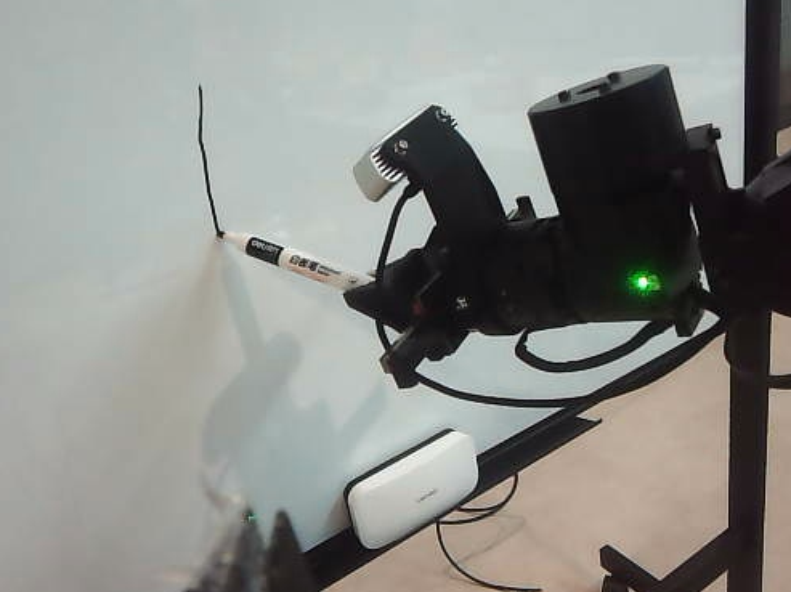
The gap between the jaw tips and the marker pen at pixel (279, 255) is about 17.6 inches.
